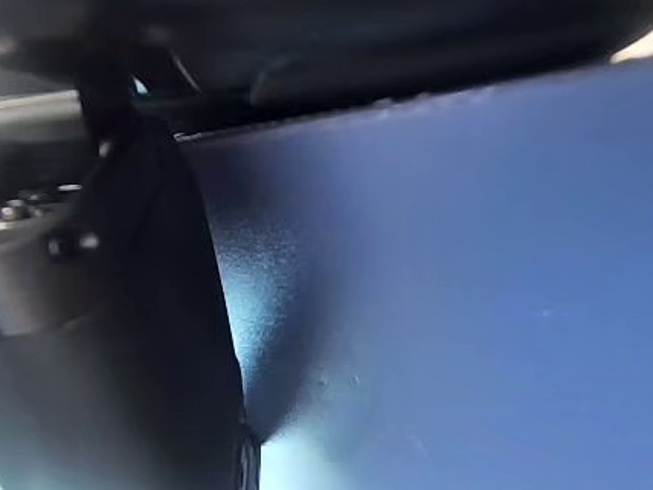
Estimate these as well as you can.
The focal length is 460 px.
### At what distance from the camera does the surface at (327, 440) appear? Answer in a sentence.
I'd estimate 3.8 inches.

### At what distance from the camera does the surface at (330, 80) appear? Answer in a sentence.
I'd estimate 2.4 inches.

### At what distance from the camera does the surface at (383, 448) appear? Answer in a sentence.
I'd estimate 3.8 inches.

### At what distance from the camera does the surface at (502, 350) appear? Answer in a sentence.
I'd estimate 2.7 inches.

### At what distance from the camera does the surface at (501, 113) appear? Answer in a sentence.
I'd estimate 1.9 inches.

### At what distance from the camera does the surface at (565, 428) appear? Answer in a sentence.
I'd estimate 3.0 inches.

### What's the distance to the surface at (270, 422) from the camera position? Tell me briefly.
Maybe 3.7 inches.

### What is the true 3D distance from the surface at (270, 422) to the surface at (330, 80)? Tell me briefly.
Best guess: 2.6 inches.

